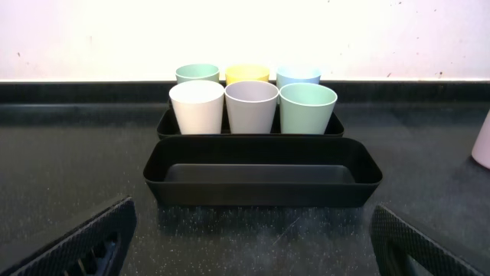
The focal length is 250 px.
Q: Sliding the camera sideways to centre the pink cup located at <480, 152>, which way should it move, left or right?
A: Right.
Q: Which of the yellow cup located at <233, 73> or the pink cup located at <480, 152> leaves more empty space between itself and the top of the image?
A: The pink cup.
